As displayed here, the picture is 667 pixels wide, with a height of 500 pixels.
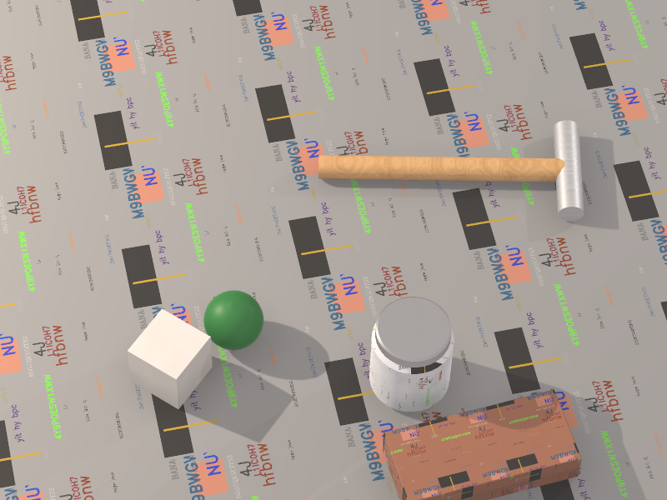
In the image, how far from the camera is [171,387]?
7.859 ft

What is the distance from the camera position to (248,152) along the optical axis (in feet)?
8.521

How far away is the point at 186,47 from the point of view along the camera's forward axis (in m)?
2.673

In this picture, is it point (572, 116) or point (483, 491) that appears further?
point (572, 116)

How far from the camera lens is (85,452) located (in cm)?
239.6

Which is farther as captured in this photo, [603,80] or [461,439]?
[603,80]

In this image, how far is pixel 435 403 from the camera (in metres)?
2.425

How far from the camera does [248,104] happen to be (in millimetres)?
2631

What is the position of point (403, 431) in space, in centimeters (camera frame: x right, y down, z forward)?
(6.7, 17.4, 237.3)

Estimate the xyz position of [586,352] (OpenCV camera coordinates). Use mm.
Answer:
(253, 103, 2469)

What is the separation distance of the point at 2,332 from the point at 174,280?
0.181m

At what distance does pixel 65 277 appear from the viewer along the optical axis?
250.7cm

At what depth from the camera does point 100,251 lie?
2.525 m

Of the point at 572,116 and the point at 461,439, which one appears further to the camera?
the point at 572,116

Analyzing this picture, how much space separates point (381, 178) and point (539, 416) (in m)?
0.333

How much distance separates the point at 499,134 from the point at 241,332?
38.7cm

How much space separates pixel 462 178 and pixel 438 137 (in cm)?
6.8
